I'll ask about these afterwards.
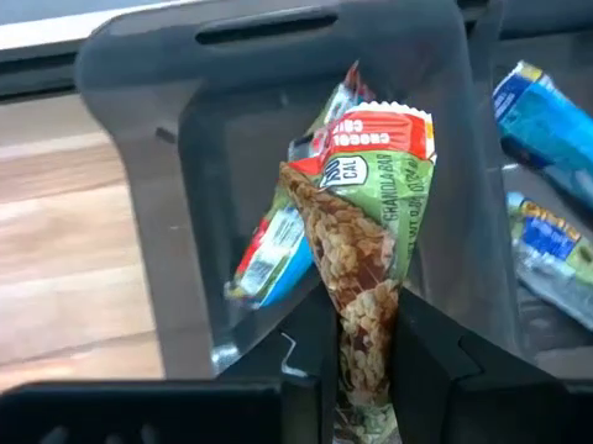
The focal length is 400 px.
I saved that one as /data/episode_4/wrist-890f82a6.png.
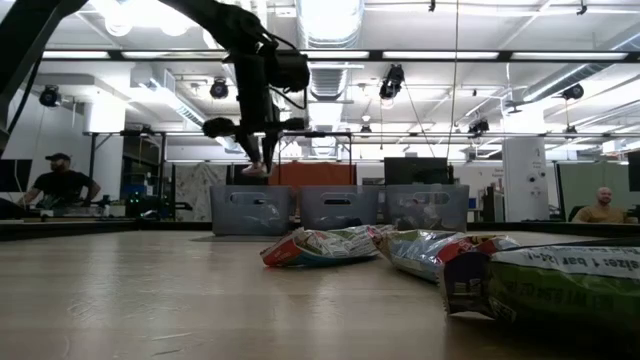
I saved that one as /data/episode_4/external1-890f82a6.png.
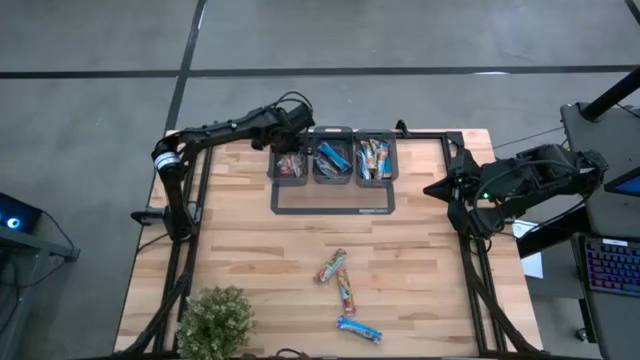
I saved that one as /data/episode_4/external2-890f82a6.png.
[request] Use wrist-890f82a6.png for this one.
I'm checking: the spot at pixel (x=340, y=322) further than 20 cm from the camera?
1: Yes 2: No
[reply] 2
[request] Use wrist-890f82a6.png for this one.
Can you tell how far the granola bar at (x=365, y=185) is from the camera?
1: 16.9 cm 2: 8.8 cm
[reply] 2
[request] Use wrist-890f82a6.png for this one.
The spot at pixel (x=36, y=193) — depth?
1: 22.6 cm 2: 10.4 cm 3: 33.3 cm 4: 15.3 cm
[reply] 1
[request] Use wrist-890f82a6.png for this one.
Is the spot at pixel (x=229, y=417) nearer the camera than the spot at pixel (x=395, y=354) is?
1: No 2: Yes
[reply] 2
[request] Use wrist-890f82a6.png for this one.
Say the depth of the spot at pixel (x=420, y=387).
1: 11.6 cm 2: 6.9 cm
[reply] 2
